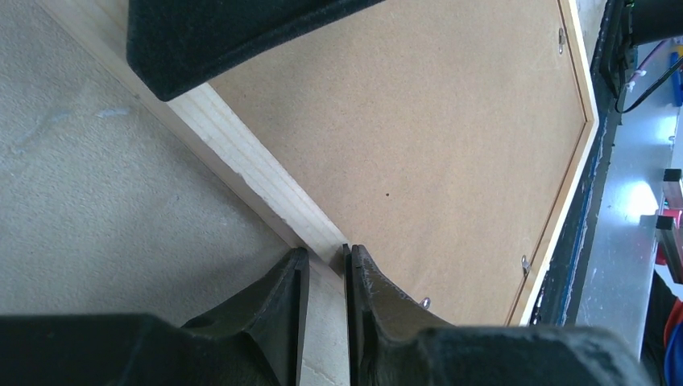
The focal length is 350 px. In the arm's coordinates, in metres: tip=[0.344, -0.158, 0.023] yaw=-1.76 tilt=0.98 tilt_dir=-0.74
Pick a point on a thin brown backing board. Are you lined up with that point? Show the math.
Thin brown backing board: at (411, 108)
Spot straight below the gripper: (328, 254)
Gap right in the image: about 0.063 m
Gap up in the image: about 0.072 m
Image right, in the arm's axes = (cos(yaw), sin(yaw)) = (cos(-1.76), sin(-1.76)) = (-0.188, -0.982)
Image up, in the arm's axes = (-sin(yaw), cos(yaw)) = (0.982, -0.188)
Move = gap right * image right + gap up * image up = 0.063 * (-0.188, -0.982) + 0.072 * (0.982, -0.188) = (0.059, -0.075) m
Goal = tip + move = (0.344, -0.158) + (0.059, -0.075) = (0.403, -0.233) m
Distance to move = sqrt(0.059^2 + (-0.075)^2) = 0.095 m
Lined up (within 0.02 m)? 0.095 >= 0.02, so no
